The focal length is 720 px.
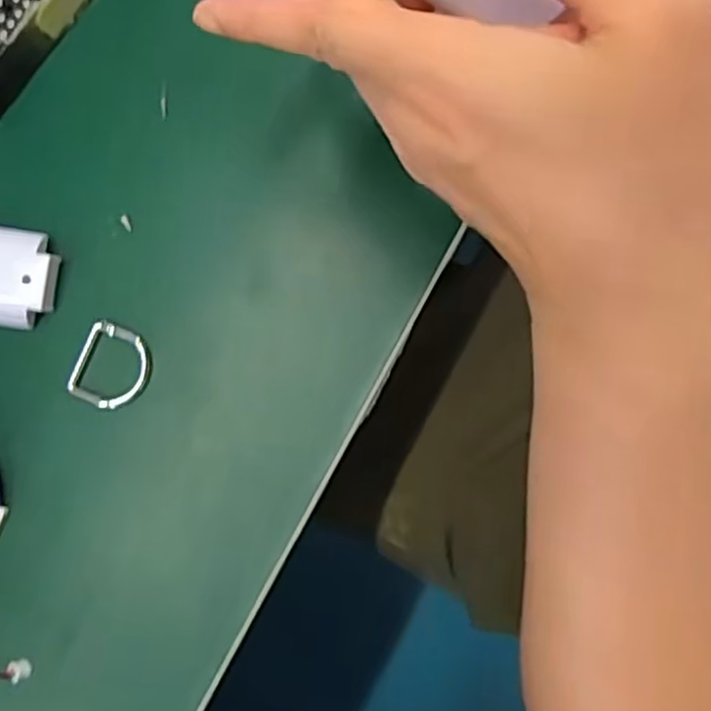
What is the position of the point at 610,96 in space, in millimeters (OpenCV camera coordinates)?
(61, -64, 173)

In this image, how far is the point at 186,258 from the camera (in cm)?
30.6

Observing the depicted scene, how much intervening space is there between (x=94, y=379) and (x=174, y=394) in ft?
0.112

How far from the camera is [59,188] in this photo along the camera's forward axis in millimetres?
308

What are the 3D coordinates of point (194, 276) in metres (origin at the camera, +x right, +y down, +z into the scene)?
(-0.072, -0.036, 0.305)

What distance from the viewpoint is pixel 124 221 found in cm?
30.6

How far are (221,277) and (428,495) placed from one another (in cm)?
19.6

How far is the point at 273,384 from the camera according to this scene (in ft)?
0.994

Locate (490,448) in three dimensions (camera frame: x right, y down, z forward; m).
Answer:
(0.074, 0.049, 0.428)

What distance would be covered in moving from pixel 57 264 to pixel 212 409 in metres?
0.092

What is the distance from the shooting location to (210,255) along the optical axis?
12.05 inches

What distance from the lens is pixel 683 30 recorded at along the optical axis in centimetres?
16.7

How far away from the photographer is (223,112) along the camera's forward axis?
311mm

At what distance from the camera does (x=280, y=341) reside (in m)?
0.303

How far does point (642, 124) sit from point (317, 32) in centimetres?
9.1

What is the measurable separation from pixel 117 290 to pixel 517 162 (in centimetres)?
19.0

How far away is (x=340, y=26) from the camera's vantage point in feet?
0.625
